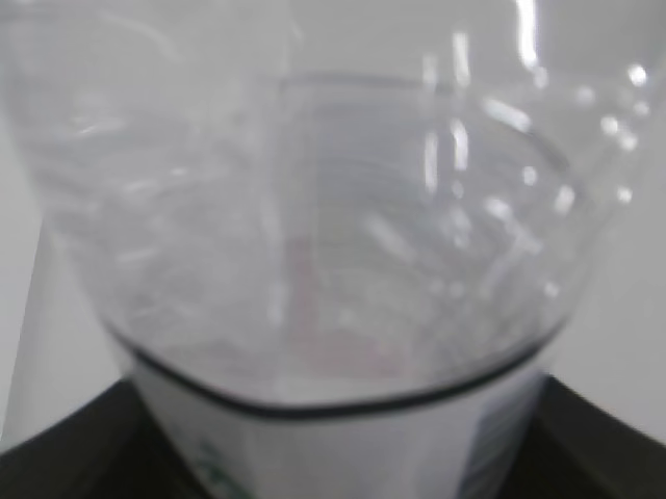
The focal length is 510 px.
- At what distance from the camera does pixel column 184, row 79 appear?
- 36.9 cm
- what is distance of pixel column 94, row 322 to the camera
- 42.4 cm
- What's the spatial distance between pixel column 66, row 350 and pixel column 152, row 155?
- 18.3 cm
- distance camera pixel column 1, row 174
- 37.6 cm
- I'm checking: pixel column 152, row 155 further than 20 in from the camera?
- No
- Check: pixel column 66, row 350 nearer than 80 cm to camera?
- Yes
